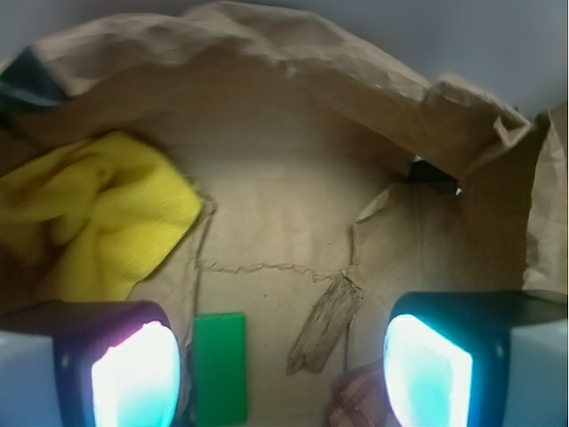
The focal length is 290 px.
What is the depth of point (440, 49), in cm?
14.4
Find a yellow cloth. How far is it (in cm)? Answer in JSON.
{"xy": [105, 197], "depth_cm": 15.7}
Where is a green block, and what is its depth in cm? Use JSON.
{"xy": [220, 362], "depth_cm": 16.2}
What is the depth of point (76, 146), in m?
0.153
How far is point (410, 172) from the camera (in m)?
0.200
